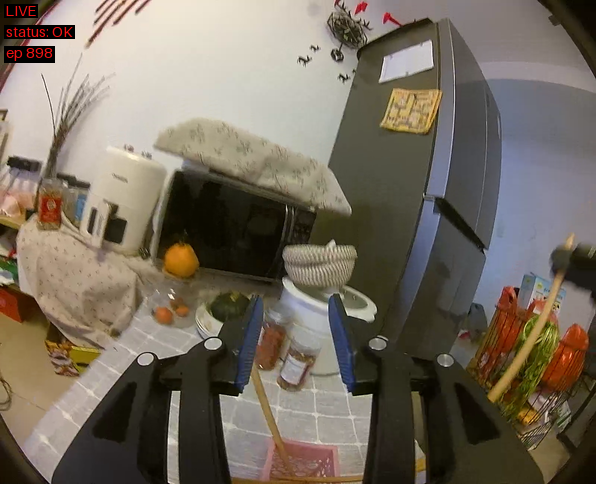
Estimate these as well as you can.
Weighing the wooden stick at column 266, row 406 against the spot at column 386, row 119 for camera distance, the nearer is the wooden stick at column 266, row 406.
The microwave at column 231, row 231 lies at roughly 59.8cm from the camera.
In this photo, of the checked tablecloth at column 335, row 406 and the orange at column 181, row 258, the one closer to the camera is the checked tablecloth.
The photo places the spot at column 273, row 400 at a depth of 35.3cm.
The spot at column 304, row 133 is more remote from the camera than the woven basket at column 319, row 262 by 48.8cm.
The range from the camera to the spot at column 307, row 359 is 38.7cm.
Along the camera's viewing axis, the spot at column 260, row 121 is 87.0cm out.
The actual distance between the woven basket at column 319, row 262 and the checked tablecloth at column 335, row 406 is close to 30.8cm.
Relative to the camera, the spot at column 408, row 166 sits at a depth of 65.7cm.
